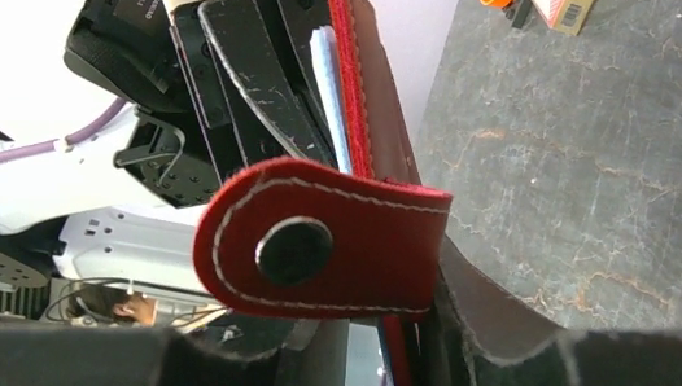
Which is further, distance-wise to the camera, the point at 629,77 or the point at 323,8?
the point at 629,77

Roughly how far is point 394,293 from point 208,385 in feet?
0.15

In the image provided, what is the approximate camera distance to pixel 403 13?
2.477ft

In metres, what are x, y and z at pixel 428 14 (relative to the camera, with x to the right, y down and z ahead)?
(0.122, -0.246, 0.755)

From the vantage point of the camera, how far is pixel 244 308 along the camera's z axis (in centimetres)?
7.6

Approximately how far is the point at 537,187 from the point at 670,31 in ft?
0.45

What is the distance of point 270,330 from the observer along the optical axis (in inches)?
3.04

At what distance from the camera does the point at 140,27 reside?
28.3cm

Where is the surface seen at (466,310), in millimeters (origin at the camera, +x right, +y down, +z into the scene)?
(19, 18, 85)

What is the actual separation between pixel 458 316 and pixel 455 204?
45.8cm

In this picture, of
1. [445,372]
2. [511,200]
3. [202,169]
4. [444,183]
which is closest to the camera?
[445,372]

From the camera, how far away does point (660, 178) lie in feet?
0.81

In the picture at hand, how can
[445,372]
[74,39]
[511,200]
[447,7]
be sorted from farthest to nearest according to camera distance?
[447,7]
[511,200]
[74,39]
[445,372]

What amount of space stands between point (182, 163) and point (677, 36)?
27.9 centimetres

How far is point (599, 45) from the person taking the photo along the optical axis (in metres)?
0.32

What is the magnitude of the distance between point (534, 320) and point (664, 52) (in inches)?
9.46

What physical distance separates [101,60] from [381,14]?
0.53m

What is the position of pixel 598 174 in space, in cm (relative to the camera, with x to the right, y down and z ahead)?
(14.3, -1.0, 29.9)

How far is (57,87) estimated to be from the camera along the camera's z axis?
787 mm

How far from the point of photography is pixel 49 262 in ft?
1.67

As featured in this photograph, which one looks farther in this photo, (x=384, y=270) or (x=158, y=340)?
(x=384, y=270)

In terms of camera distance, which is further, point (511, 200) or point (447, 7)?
point (447, 7)

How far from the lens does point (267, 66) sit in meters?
0.21
